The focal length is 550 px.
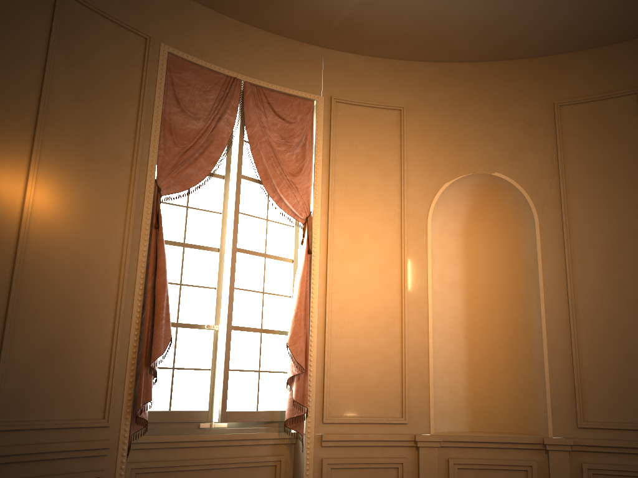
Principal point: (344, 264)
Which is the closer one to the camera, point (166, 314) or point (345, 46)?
point (166, 314)

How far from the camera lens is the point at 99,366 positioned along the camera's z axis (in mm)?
3521

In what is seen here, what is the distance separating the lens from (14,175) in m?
3.25

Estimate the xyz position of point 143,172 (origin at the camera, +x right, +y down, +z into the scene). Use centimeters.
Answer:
(-143, -65, 394)

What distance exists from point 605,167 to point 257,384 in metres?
3.42

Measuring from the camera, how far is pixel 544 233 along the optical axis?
4740mm

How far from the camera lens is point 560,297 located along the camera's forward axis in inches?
181

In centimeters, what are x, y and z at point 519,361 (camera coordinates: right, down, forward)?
(154, 86, 485)

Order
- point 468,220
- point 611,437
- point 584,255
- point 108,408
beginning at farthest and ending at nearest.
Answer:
point 468,220 → point 584,255 → point 611,437 → point 108,408

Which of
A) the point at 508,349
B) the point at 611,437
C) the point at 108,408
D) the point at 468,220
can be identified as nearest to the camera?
the point at 108,408

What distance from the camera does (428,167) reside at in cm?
498

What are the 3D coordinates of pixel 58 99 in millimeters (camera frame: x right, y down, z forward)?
(-1828, -1054, 3535)

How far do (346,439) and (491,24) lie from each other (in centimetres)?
363

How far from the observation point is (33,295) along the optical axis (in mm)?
3267

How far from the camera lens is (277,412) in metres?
4.40

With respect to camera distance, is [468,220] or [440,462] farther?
[468,220]

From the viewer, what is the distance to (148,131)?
4.01 m

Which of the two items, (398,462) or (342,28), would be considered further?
(342,28)

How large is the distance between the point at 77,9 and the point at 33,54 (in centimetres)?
52

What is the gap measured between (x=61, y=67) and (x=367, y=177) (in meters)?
2.47

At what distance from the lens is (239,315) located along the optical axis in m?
4.33

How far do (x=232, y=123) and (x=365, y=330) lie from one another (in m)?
2.01

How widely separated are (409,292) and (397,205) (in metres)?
0.78
